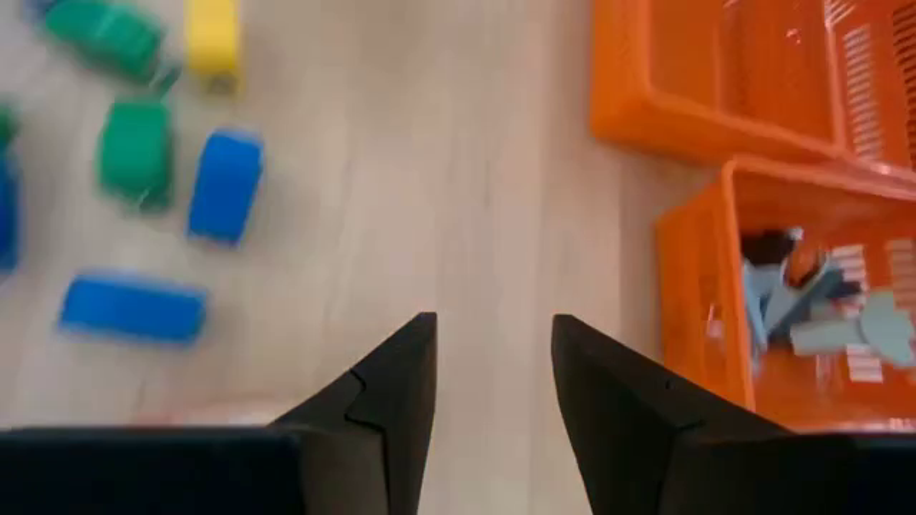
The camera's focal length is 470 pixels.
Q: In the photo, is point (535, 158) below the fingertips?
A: Nope
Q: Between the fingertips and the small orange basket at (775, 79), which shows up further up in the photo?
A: The small orange basket at (775, 79)
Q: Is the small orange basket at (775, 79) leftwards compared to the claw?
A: Nope
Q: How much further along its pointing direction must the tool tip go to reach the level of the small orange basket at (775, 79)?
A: 168 mm
